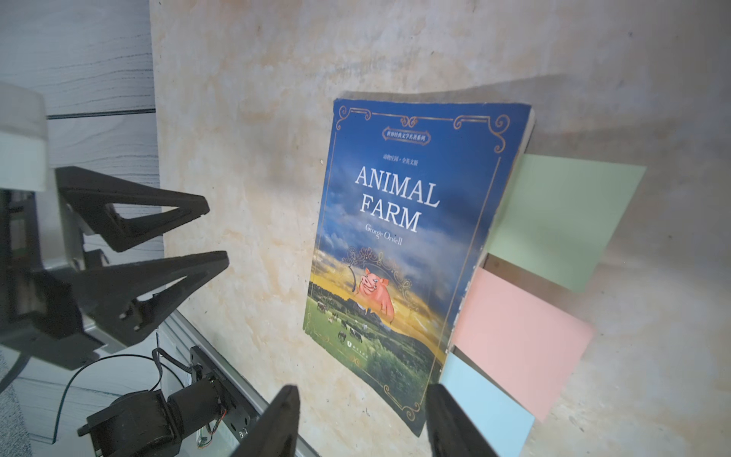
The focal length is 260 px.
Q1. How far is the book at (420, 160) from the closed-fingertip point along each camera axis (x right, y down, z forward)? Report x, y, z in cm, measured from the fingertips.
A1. (3.6, -9.7, 6.8)

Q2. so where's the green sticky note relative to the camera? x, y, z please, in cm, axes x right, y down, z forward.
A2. (10.0, -1.8, 12.4)

